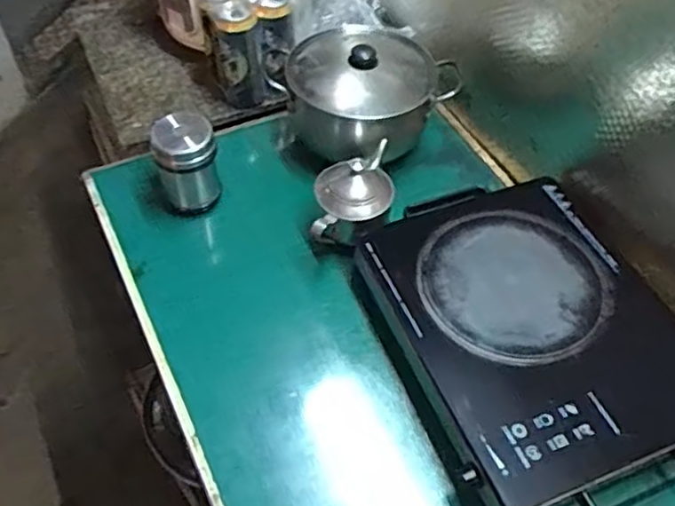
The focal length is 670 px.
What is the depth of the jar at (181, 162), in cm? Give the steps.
Opposite edges: (173, 112), (198, 213)
Real size ~ 14.9 cm
Size in pixels = sqrt((198 - 173)**2 + (213 - 112)**2) = 104 px
Depth = focal length * real size / size in pixels = 670 * 14.9 / 104 = 96.0 cm
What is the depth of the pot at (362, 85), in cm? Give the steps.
Opposite edges: (266, 80), (461, 80)
Real size ~ 29.9 cm
Size in pixels = 461 - 266 = 195 px
Depth = focal length * real size / size in pixels = 670 * 29.9 / 195 = 102.7 cm
